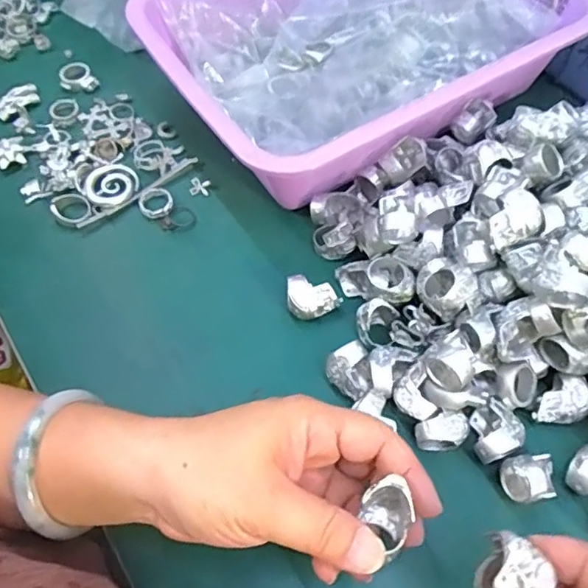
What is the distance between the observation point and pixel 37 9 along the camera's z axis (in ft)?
1.729

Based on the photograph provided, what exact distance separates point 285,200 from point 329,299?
0.078 meters

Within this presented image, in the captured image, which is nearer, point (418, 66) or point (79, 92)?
point (418, 66)

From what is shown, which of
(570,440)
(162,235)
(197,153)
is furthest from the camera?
(197,153)

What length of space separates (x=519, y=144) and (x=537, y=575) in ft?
0.850

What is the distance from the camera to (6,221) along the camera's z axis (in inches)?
16.08

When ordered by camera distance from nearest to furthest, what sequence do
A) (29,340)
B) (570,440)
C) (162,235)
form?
(570,440) → (29,340) → (162,235)

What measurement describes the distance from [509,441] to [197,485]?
171mm

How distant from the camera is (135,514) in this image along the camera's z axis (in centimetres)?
25.0

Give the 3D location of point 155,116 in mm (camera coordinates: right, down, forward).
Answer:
(-115, -147, 466)

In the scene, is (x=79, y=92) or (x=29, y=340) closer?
(x=29, y=340)

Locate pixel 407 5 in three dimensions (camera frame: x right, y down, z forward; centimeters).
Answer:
(8.9, -22.6, 44.2)

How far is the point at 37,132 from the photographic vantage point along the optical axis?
17.87 inches

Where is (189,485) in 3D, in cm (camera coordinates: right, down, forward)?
(-4.2, 7.7, 22.7)

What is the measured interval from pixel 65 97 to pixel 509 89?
36.1 centimetres

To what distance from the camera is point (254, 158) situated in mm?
333

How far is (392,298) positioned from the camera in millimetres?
349

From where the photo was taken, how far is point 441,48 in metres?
0.426

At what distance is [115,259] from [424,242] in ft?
0.691

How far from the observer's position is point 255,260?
1.281 feet

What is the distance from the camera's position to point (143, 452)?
0.239m

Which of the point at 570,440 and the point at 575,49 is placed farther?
the point at 575,49

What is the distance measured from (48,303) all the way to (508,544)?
0.310m
